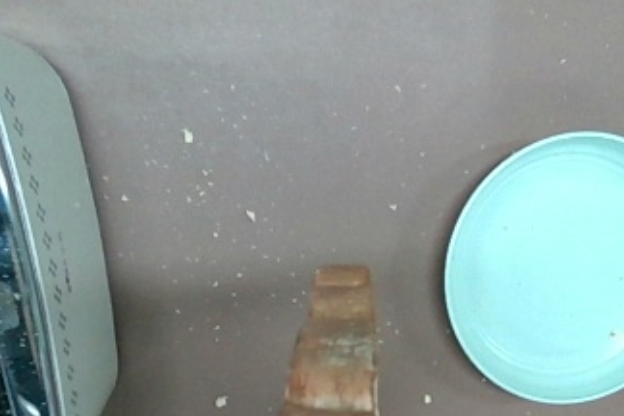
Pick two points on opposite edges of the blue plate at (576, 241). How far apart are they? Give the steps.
Real size ≈ 19.7 cm
Edges: (573, 133), (573, 401)
Size in pixels = 401 - 133 = 268 px
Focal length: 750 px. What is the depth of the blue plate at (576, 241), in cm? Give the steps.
Depth = focal length * real size / size in pixels = 750 * 19.7 / 268 = 55.1 cm
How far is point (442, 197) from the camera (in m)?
0.528
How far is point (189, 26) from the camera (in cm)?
47.3
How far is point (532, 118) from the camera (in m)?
0.526
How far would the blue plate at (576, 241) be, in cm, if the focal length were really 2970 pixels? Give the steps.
Depth = focal length * real size / size in pixels = 2970 * 19.7 / 268 = 218.3 cm
